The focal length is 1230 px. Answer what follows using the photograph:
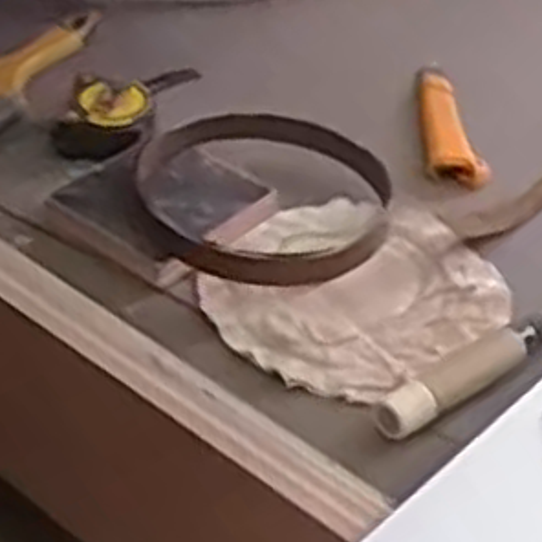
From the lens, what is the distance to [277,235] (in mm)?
831

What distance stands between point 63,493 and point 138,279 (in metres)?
0.233

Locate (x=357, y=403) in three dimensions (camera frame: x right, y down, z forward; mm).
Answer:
(51, 77, 715)

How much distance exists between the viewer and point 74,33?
3.424ft

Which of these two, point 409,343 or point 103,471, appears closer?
point 409,343

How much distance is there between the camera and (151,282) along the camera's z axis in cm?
79.0

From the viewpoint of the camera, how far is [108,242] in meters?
0.805

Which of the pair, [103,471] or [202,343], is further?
[103,471]

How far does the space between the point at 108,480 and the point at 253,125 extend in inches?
11.31

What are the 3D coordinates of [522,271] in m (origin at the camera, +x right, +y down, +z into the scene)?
(0.163, 0.001, 0.792)

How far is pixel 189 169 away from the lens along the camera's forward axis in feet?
2.845

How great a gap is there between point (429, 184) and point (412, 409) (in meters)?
0.248

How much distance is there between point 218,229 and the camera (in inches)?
32.12

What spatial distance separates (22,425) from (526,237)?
39.6cm

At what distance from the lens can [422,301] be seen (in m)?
0.774

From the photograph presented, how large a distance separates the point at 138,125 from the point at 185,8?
9.57 inches

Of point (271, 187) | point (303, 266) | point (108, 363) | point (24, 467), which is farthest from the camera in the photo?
point (24, 467)

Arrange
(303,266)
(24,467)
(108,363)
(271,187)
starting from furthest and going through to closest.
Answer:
1. (24,467)
2. (271,187)
3. (303,266)
4. (108,363)

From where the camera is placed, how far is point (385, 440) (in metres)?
0.696

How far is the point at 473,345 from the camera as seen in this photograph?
73.5 cm

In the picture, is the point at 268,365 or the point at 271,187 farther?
the point at 271,187

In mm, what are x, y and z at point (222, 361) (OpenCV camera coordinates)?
(-29, 56, 754)

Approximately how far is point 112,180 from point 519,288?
11.34 inches
